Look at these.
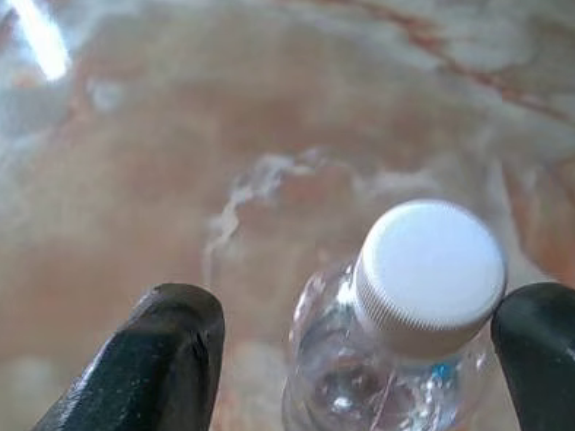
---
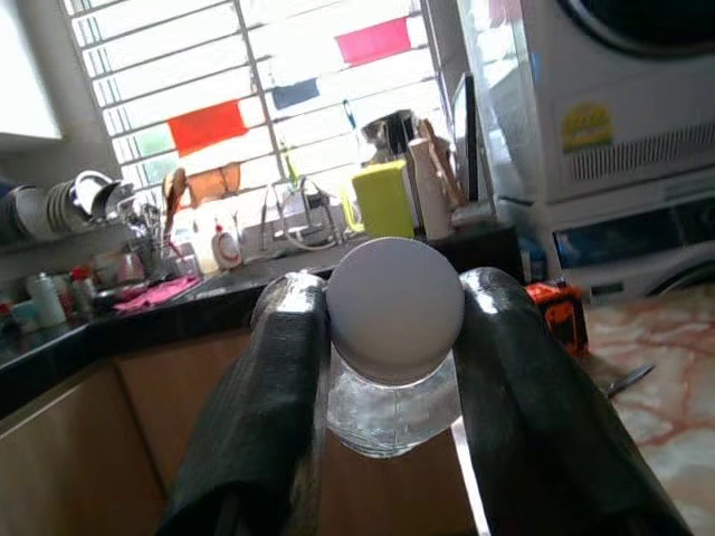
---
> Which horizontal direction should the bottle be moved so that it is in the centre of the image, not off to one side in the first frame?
left
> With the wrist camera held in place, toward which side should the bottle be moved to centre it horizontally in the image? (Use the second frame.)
right
